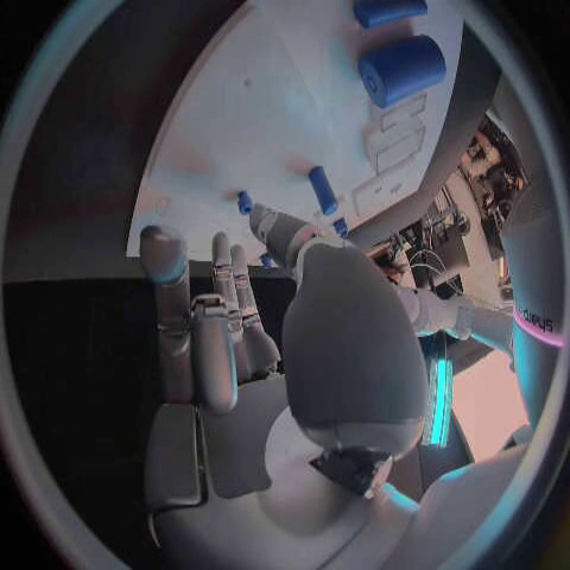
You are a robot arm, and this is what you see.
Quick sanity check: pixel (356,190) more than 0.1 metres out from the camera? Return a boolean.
True
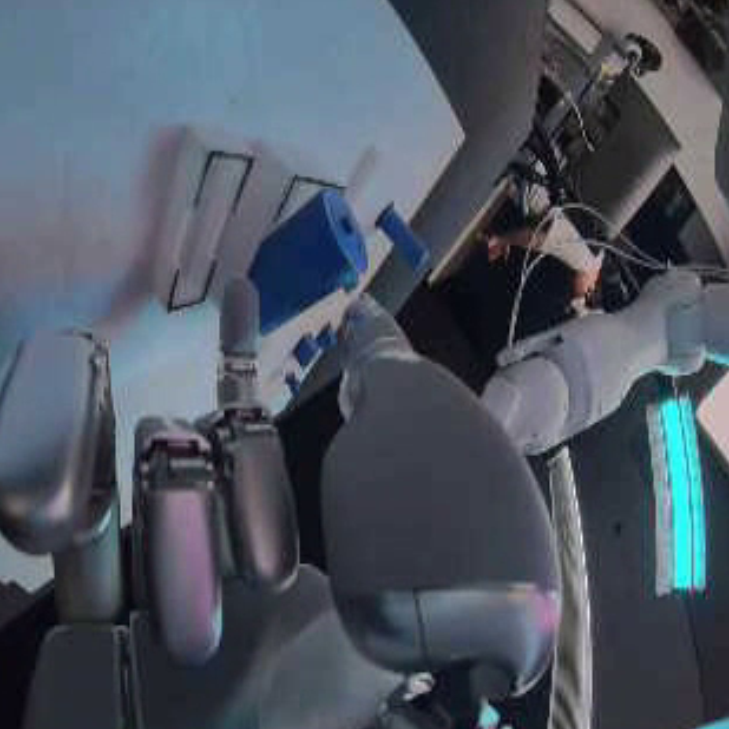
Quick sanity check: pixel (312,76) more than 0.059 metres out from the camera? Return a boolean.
True
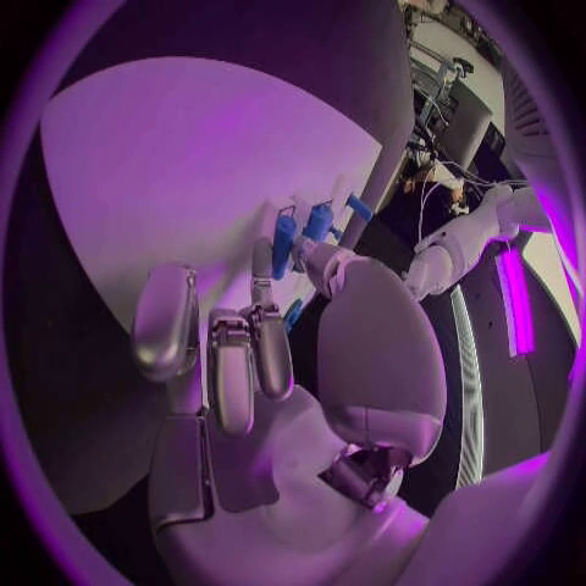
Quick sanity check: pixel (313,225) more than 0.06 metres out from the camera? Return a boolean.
True
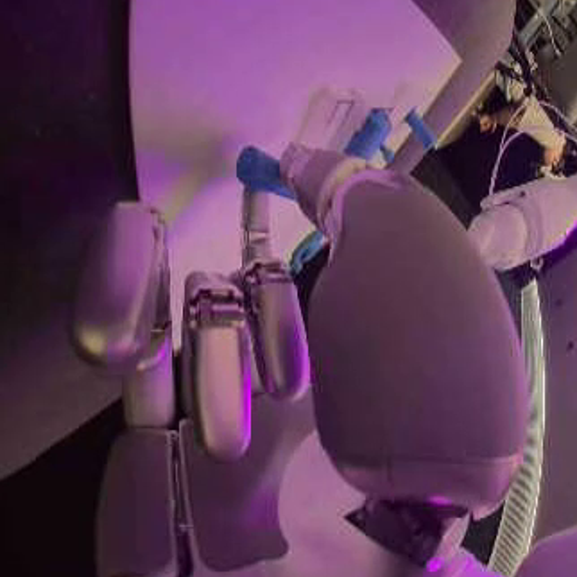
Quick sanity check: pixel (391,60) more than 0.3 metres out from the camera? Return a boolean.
False
